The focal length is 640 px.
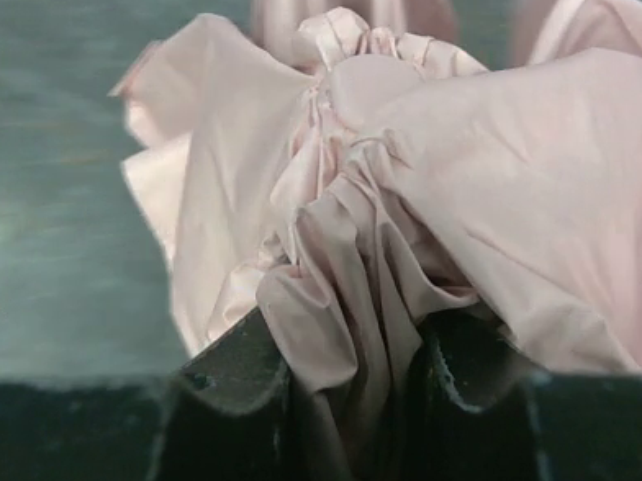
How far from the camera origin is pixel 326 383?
0.086 metres

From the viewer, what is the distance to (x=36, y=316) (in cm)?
42.5

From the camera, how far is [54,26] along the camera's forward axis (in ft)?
1.449

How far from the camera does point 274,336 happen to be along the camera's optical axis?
0.303 ft

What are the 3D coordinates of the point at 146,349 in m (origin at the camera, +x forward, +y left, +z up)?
(0.437, 0.113, -0.070)

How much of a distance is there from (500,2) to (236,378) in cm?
51.8

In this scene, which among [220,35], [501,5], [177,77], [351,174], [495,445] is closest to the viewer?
[495,445]

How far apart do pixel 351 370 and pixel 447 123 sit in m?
0.042

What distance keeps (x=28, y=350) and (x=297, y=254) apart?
15.03 inches

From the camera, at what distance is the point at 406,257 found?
0.304 ft

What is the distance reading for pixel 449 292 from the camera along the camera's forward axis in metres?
0.098

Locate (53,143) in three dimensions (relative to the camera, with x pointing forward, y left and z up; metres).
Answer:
(0.435, 0.177, 0.065)

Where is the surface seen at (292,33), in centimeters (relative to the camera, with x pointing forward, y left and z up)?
(17.7, 0.8, 5.8)

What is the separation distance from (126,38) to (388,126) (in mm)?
403

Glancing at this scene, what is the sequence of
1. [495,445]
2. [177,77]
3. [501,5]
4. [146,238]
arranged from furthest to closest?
[501,5], [146,238], [177,77], [495,445]

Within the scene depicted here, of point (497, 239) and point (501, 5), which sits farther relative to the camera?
point (501, 5)

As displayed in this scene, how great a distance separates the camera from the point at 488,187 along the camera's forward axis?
0.325 feet

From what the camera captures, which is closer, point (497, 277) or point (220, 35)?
point (497, 277)

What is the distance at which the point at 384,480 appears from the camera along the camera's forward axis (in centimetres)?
9.5

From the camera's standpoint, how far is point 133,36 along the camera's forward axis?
1.483 ft

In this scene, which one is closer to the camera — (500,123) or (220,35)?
(500,123)

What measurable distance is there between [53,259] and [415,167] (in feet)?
1.259

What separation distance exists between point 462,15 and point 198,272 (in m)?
0.384
